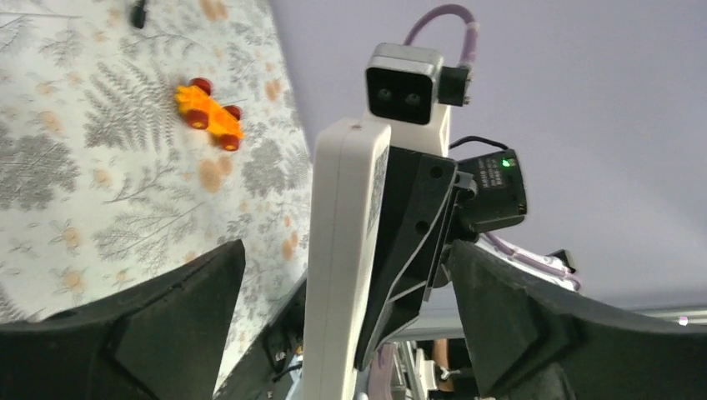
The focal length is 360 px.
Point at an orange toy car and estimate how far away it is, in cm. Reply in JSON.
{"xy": [209, 117], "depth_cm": 44.1}
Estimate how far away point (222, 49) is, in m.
0.552
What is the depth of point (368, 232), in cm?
11.5
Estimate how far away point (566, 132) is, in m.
0.716
